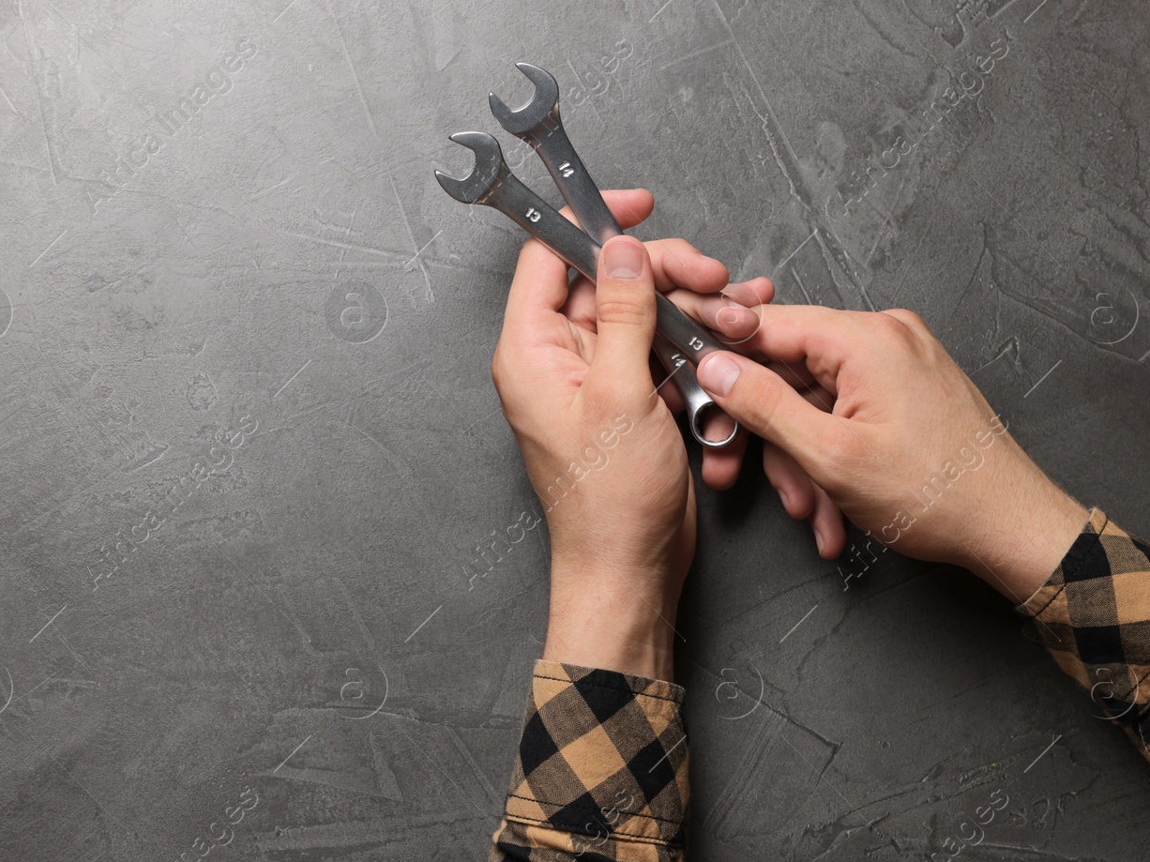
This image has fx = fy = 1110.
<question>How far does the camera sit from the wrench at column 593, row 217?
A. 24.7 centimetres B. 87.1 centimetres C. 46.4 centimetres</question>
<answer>C</answer>
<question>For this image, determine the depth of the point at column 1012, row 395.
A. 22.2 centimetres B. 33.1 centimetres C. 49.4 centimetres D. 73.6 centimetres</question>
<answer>C</answer>
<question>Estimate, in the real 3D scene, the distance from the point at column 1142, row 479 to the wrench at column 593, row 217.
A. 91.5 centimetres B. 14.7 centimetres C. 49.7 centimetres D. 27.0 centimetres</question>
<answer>D</answer>
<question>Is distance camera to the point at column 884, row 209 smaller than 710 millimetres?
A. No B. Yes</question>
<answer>B</answer>
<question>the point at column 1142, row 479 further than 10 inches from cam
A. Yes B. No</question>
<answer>A</answer>
